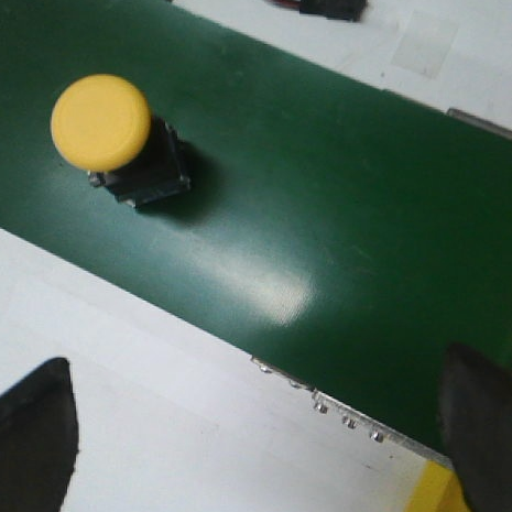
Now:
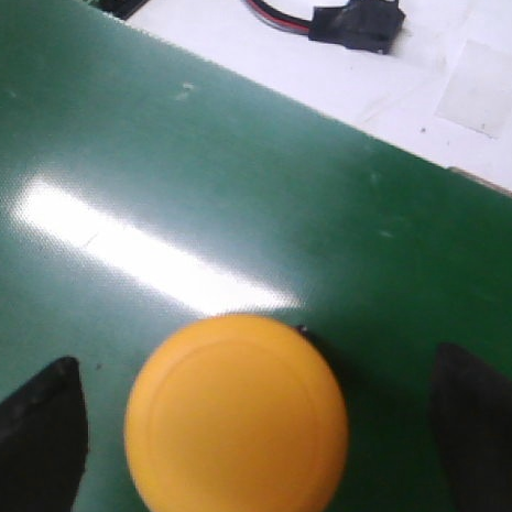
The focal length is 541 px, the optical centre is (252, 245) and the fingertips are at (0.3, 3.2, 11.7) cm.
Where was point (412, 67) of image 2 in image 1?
[374, 30]
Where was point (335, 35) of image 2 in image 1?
[318, 9]
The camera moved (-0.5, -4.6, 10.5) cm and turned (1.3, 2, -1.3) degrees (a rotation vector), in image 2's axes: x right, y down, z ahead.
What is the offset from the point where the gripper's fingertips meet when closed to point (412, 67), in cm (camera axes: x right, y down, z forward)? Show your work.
Same point in image 1: (374, 30)
Lens distortion: small
With the camera's turn undone = (374, 30) rotated by (-1.3, -2, 1.3) degrees = (358, 48)
Parallax in x = 358 - 412 = -54 px
Pixels from centre = 358 - 252 = 106 px
Depth = (focal length · move right - pixels from centre · move ahead) / parallax = (541 · (-0.5) - 106 · 10.5) / (-54) = (-270.5 - 1113) / (-54) = -1383.5 / (-54) = 25.6 cm
Right of the camera = (x - centre x) · depth / focal length = (412 - 252) · 25.6 / 541 = 7.6 cm
Down from the camera = (y - centre y) · depth / focal length = (67 - 245) · 25.6 / 541 = -8.4 cm
Offset = (right, down, depth) - fingertips = (7.6, -8.4, 25.6) - (0.3, 3.2, 11.7) = (7.3, -11.6, 13.9) cm
Between the fingers? no
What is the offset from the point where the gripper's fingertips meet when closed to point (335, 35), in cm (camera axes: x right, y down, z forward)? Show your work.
Same point in image 1: (318, 9)
Lens distortion: small
With the camera's turn undone = (318, 9) rotated by (-1.3, -2, 1.3) degrees = (303, 26)
Parallax in x = 303 - 335 = -32 px
Pixels from centre = 303 - 252 = 51 px
Depth = (focal length · move right - pixels from centre · move ahead) / parallax = (541 · (-0.5) - 51 · 10.5) / (-32) = (-270.5 - 535.5) / (-32) = -806 / (-32) = 25.2 cm
Right of the camera = (x - centre x) · depth / focal length = (335 - 252) · 25.2 / 541 = 3.9 cm
Down from the camera = (y - centre y) · depth / focal length = (35 - 245) · 25.2 / 541 = -9.8 cm
Offset = (right, down, depth) - fingertips = (3.9, -9.8, 25.2) - (0.3, 3.2, 11.7) = (3.6, -13.0, 13.5) cm
Between the fingers? no
